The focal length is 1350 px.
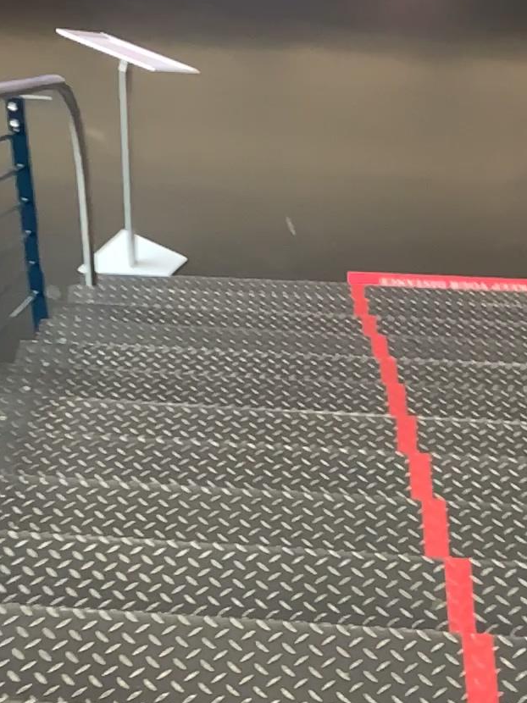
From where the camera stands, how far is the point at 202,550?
2.56 metres

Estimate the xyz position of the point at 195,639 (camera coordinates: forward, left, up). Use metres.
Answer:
(2.19, 0.11, -0.47)

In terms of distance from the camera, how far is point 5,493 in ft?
9.40

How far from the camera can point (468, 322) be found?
4844mm

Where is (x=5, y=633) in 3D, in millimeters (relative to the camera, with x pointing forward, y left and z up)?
(2181, 427, -465)

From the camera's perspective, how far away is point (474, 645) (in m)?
2.08

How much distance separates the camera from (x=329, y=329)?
4.60 metres

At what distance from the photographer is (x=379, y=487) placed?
3.00 meters

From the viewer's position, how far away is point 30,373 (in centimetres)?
392

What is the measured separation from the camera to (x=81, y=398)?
3.64 metres

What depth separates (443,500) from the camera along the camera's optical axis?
297 centimetres
